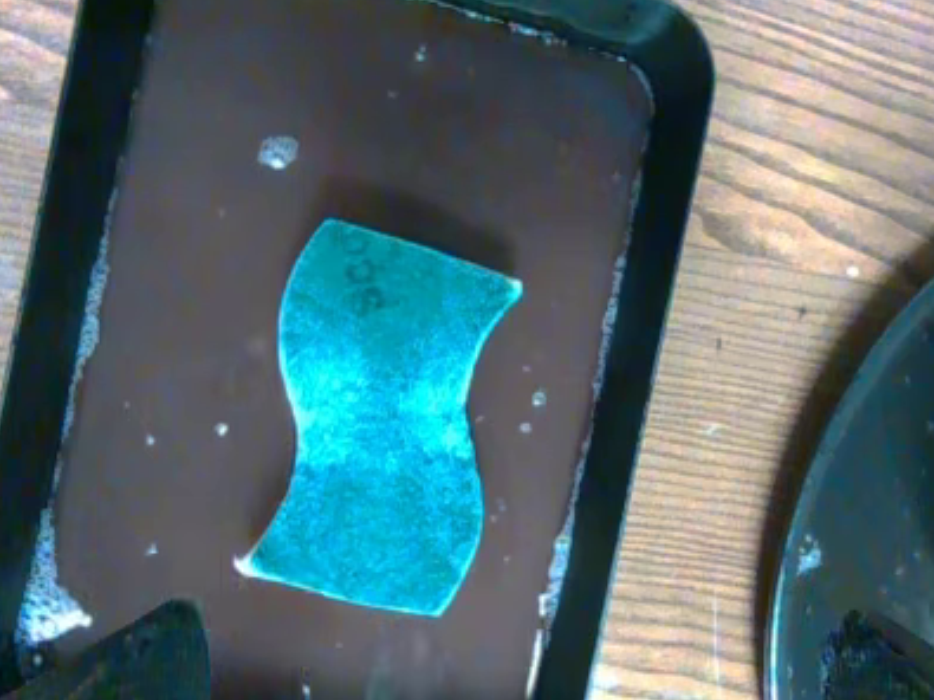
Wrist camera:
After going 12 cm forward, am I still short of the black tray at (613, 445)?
Yes

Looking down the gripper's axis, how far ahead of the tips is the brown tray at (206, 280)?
Something like 17.1 cm.

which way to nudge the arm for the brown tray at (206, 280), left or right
Going by the photo, left.

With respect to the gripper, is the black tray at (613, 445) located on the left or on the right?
Right, judging by the image.

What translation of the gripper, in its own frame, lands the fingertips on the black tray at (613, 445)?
Move the gripper 3.3 cm right, 7.0 cm down and 16.2 cm forward.

